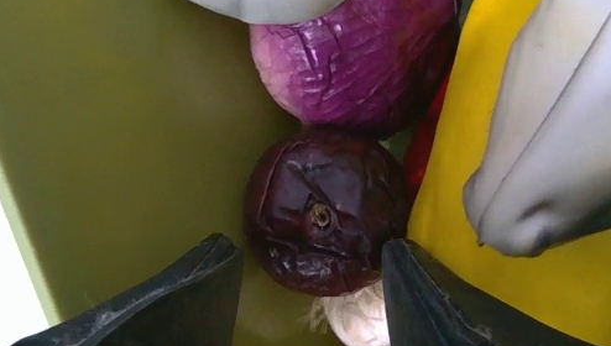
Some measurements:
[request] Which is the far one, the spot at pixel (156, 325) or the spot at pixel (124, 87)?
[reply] the spot at pixel (124, 87)
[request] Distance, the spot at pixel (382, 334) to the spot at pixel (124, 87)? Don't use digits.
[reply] one hundred six millimetres
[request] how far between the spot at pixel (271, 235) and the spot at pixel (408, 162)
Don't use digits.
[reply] forty-seven millimetres
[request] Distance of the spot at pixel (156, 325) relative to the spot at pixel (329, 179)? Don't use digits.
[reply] seventy-four millimetres
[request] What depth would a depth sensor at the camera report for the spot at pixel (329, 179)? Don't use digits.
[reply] one hundred forty-eight millimetres
